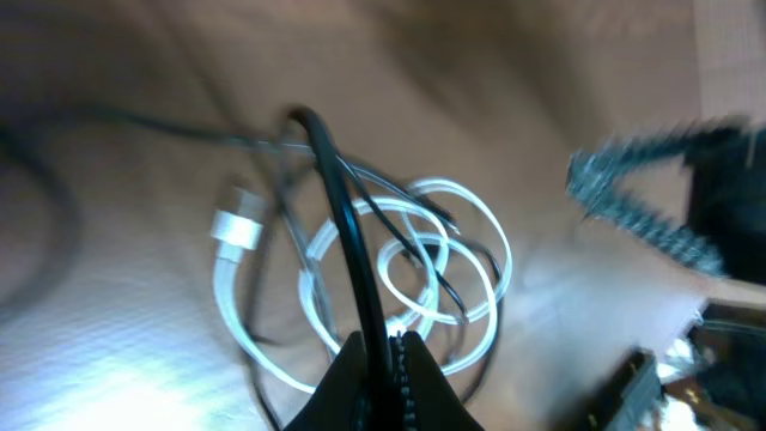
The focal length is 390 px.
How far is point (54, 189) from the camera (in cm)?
15.1
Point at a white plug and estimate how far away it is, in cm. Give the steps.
Position in the image: (239, 228)
Edges: (225, 258), (249, 191)
Size in the image = sqrt((249 - 225)^2 + (258 - 191)^2) = 71 px
Real size ≈ 3.5 cm
Distance = focal length * real size / size in the image = 390 * 3.5 / 71 = 19.2 cm
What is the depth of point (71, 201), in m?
0.154
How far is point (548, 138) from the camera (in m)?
0.367
